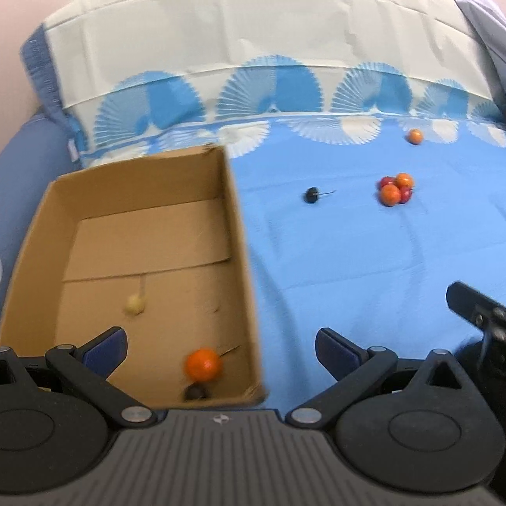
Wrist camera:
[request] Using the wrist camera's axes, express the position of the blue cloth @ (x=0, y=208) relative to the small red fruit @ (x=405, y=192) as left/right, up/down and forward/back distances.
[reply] left 70.1 cm, then down 4.2 cm, then back 9.2 cm
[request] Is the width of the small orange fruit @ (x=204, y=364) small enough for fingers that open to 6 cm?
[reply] yes
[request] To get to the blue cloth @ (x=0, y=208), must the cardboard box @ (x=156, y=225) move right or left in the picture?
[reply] left
